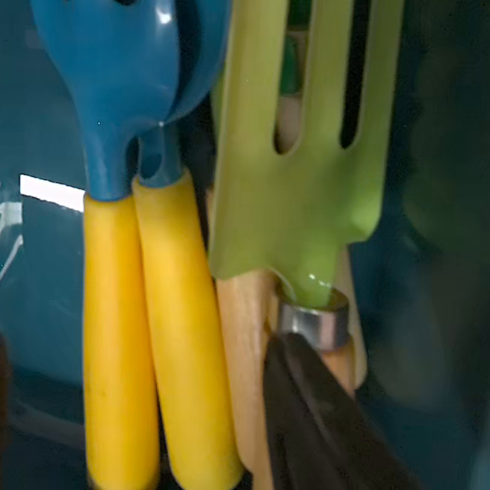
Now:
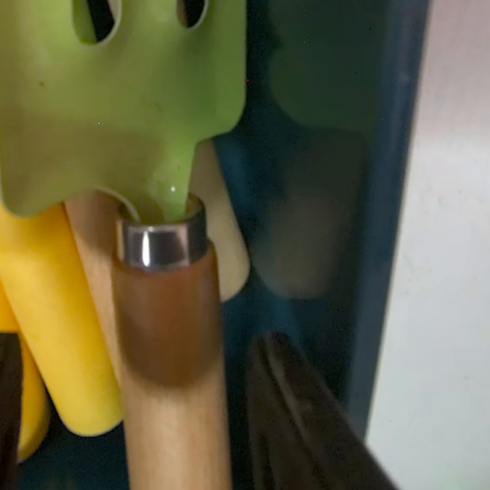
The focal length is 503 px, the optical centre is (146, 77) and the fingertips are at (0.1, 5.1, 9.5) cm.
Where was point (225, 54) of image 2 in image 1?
[367, 174]
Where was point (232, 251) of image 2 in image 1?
[358, 347]
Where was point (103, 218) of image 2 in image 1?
[257, 296]
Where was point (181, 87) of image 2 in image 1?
[333, 197]
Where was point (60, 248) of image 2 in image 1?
[207, 315]
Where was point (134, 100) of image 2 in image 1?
[299, 201]
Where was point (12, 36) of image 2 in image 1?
[233, 138]
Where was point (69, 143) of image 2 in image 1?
[251, 226]
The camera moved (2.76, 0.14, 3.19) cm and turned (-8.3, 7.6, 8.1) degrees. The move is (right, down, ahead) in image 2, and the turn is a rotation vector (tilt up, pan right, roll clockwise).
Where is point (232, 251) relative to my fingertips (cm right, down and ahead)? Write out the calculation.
In image 1: (358, 347)
Lens distortion: small
With the camera's turn undone = (358, 347) rotated by (8.3, -7.6, -8.1) degrees = (300, 225)
Parallax in x = 300 - 232 = 68 px
Pixels from centre = 300 - 146 = 154 px
Depth = (focal length * move right - pixels from centre * move ahead) / parallax = (503 * 2.76 - 154 * 3.19) / 68 = (1388.28 - 491.26) / 68 = 897.02 / 68 = 13.2 cm
Right of the camera ≈ 2.3 cm
Down from the camera ≈ 4.3 cm
From the fingertips = (right, down, depth) - fingertips = (2.3, 4.3, 13.2) - (0.1, 5.1, 9.5) = (2.2, -0.8, 3.7) cm
Between the fingers? no
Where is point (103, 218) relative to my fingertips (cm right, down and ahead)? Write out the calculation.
In image 1: (257, 296)
Lens distortion: small
With the camera's turn undone = (257, 296) rotated by (8.3, -7.6, -8.1) degrees = (208, 198)
Parallax in x = 208 - 103 = 105 px
Pixels from centre = 208 - 146 = 62 px
Depth = (focal length * move right - pixels from centre * move ahead) / parallax = (503 * 2.76 - 62 * 3.19) / 105 = (1388.28 - 197.78) / 105 = 1190.5 / 105 = 11.3 cm
Right of the camera ≈ -1.0 cm
Down from the camera ≈ 3.0 cm
From the fingertips = (right, down, depth) - fingertips = (-1.0, 3.0, 11.3) - (0.1, 5.1, 9.5) = (-1.1, -2.1, 1.8) cm
Between the fingers? no
